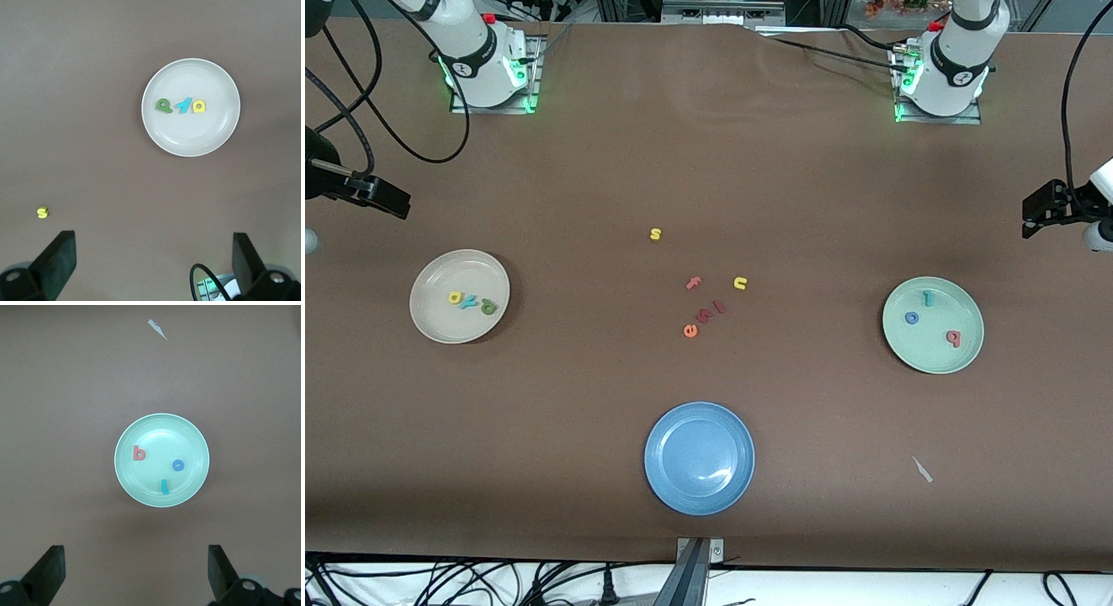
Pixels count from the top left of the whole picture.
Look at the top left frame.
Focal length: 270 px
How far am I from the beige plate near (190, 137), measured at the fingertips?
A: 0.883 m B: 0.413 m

B

